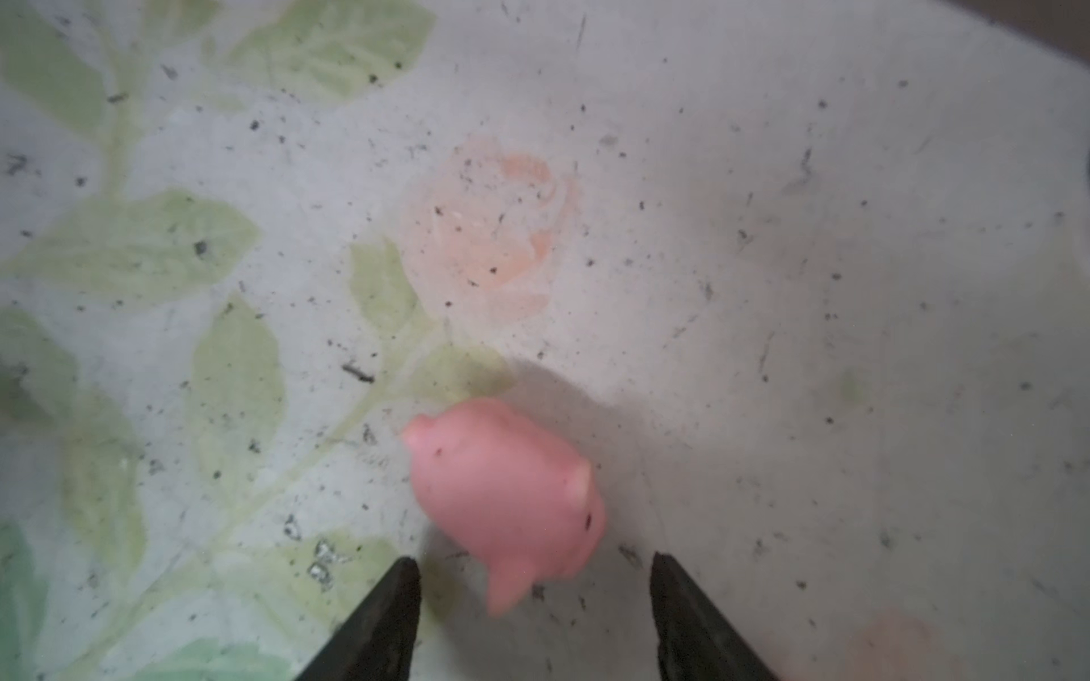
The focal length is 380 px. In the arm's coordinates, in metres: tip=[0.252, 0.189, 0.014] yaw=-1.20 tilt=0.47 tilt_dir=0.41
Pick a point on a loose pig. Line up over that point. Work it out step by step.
Loose pig: pixel (507, 495)
Where the gripper would land: (531, 562)
Gap right in the picture ≈ -0.005 m
Gap up in the picture ≈ 0.024 m
Picture right, in the arm's axes = (cos(yaw), sin(yaw)) = (cos(-1.20), sin(-1.20)) = (0.362, -0.932)
Picture up, in the arm's axes = (-sin(yaw), cos(yaw)) = (0.932, 0.362)
Move = gap right × picture right + gap up × picture up = -0.005 × (0.362, -0.932) + 0.024 × (0.932, 0.362) = (0.021, 0.013) m
Goal = tip + move = (0.252, 0.189) + (0.021, 0.013) = (0.273, 0.202) m
Distance to move = √(0.021² + 0.013²) = 0.025 m
Lined up to begin with (within 0.02 m)? 0.025 ≥ 0.02, so no
